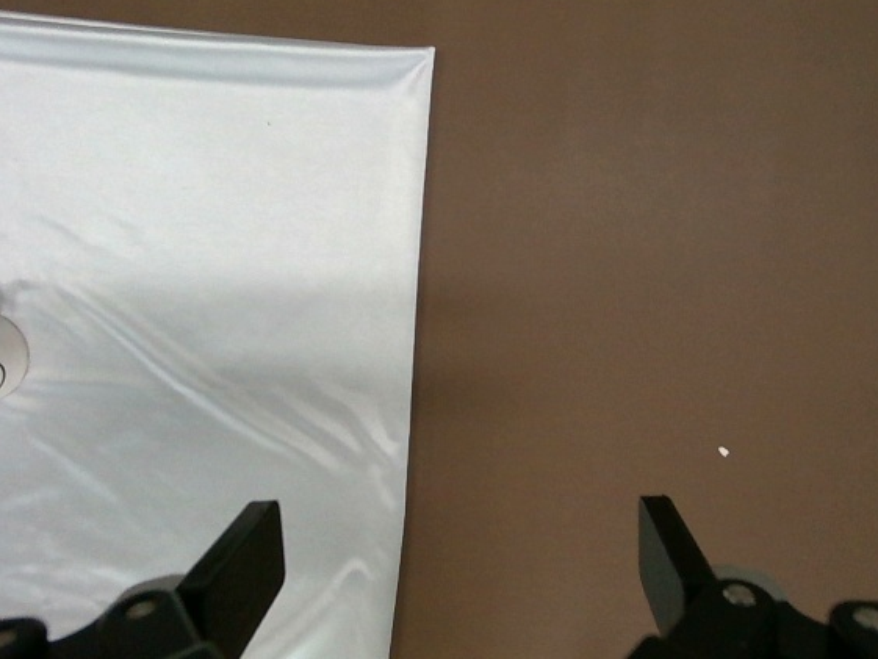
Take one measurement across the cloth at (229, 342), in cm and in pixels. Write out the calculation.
True span ≈ 35.4 cm
Edges: (21, 329), (411, 354)
Span in the image = √((411 − 21)² + (354 − 329)²) = 391 px
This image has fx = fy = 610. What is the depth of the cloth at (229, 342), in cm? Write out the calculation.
Depth = focal length × true span ÷ span in the image = 610 × 35.4 ÷ 391 = 55.2 cm
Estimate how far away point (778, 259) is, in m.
0.559
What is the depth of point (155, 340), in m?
0.558
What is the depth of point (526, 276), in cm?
56.1
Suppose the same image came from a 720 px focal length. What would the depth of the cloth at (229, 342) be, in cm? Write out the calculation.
Depth = focal length × true span ÷ span in the image = 720 × 35.4 ÷ 391 = 65.2 cm
